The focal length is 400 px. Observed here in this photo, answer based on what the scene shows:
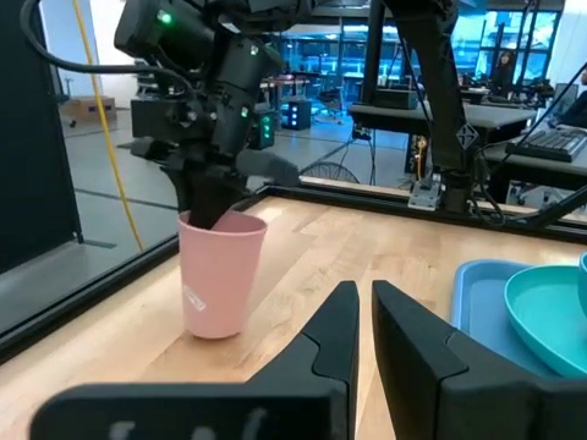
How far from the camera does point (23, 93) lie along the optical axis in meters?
2.470

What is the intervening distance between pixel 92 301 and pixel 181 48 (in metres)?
0.294

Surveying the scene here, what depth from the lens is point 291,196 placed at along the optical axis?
846 millimetres

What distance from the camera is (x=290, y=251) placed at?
61.1cm

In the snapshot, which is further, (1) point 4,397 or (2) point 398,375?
(1) point 4,397

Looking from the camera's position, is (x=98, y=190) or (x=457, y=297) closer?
(x=457, y=297)

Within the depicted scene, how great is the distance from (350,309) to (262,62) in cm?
34.0

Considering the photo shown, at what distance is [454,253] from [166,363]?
1.478ft

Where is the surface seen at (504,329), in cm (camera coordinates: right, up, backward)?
(23.7, -12.3, -42.5)

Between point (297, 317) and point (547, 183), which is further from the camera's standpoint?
point (547, 183)

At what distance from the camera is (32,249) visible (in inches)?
104.60

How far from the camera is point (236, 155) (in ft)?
1.206

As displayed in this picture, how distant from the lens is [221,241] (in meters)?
0.365

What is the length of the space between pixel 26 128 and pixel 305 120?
345.9 cm

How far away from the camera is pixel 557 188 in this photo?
99.5 cm

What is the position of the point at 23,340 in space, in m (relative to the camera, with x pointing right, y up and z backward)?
(-0.255, -0.114, -0.391)

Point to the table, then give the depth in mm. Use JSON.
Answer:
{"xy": [333, 251], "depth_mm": 614}

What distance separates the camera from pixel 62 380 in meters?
0.360
